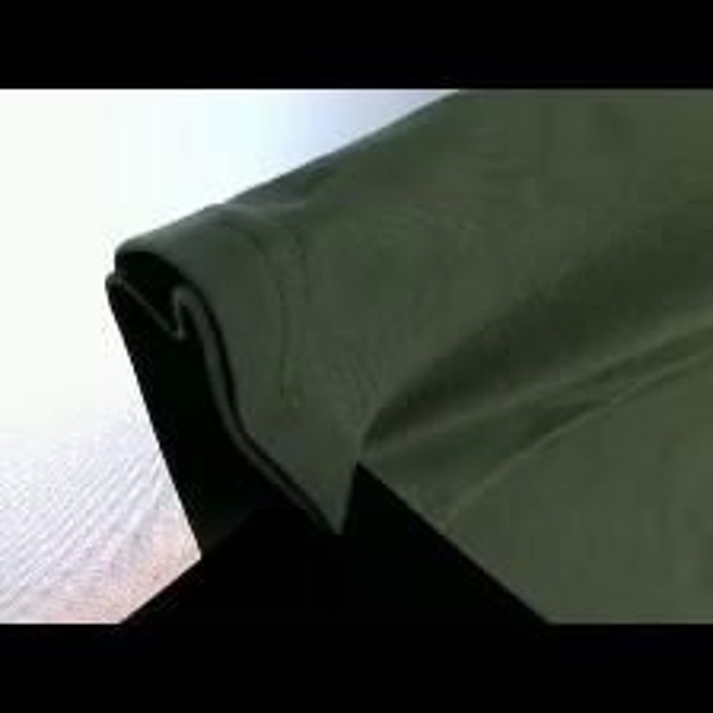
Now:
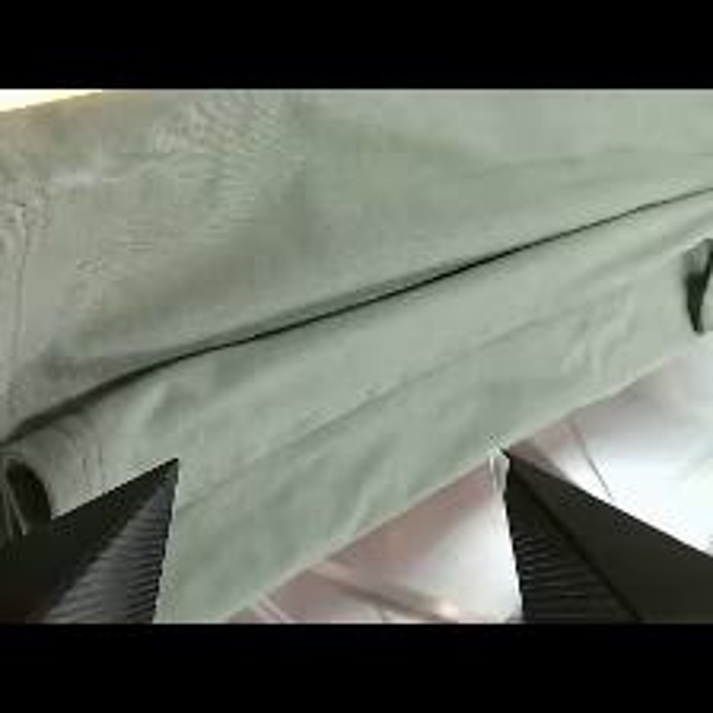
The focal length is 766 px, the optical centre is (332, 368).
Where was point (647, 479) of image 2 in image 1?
out of view
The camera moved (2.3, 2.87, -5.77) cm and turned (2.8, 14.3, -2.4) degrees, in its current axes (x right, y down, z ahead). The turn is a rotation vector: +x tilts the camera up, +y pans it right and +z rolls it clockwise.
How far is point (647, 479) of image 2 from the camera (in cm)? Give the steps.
In image 1: out of view, so can't triangulate
Depth by eye ≈ 57.6 cm
